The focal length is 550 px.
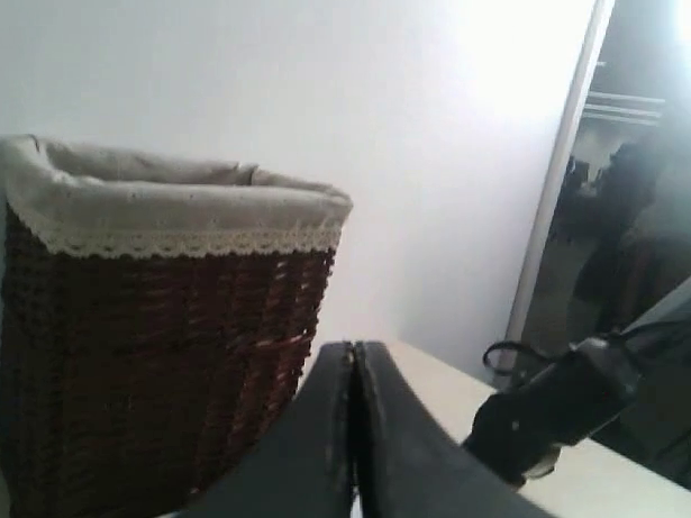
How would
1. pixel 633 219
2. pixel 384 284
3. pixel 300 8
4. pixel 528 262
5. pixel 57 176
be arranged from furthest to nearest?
pixel 633 219, pixel 528 262, pixel 384 284, pixel 300 8, pixel 57 176

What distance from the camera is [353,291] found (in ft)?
3.578

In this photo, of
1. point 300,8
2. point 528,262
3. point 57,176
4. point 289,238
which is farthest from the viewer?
point 528,262

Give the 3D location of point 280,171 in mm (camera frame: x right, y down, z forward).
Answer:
(-102, -138, 864)

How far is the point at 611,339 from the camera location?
1.600 ft

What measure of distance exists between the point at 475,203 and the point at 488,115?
207 mm

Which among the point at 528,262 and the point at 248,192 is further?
the point at 528,262

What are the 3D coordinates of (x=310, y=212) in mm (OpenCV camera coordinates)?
(-36, -47, 564)

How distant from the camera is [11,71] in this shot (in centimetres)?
57.4

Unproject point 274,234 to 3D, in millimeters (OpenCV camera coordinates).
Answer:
(-70, -25, 549)

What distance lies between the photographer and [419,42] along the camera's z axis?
0.990 metres

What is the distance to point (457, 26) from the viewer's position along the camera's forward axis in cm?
104.9

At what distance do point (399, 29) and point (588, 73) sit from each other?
2.340ft

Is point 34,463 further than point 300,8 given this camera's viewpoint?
No

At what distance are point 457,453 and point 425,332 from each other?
127.1 centimetres

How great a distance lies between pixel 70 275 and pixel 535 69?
116.8cm

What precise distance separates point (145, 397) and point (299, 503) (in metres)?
0.523

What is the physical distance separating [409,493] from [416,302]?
1208 millimetres

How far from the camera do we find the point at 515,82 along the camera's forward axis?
1.252m

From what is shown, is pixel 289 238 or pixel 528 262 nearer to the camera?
pixel 289 238

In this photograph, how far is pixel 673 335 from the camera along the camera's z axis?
1.528ft

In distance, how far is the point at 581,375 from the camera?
1.551 ft

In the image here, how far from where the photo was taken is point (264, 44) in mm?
770
